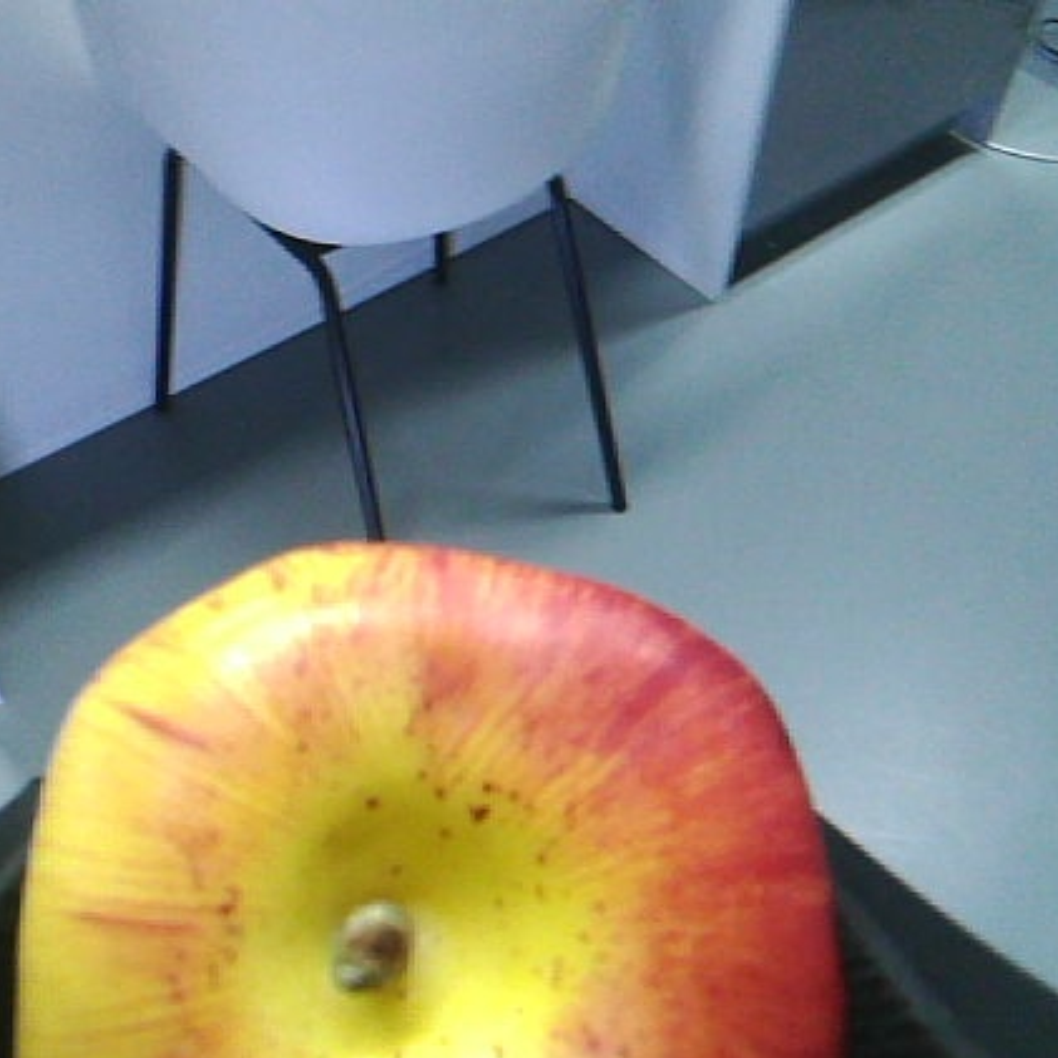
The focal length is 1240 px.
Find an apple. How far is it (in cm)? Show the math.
Location: (436, 880)
Endpoints: (26, 874), (828, 874)
Apparent size = 828 - 26 = 802 px
Real size ~ 6.0 cm
Distance from the camera = focal length * real size / apparent size = 1240 * 6.0 / 802 = 9.3 cm
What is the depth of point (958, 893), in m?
1.25
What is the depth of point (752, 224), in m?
1.79
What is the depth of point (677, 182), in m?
1.76
